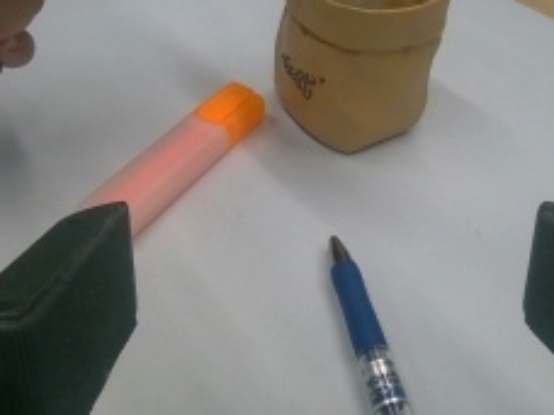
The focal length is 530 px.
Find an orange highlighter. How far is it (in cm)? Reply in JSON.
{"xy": [176, 158], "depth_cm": 24.3}
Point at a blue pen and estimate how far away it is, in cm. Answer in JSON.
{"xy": [380, 360], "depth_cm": 18.0}
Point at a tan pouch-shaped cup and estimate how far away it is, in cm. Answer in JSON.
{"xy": [360, 42], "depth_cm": 22.4}
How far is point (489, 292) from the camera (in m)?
0.21
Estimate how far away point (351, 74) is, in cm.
23.7
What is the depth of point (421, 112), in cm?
27.4
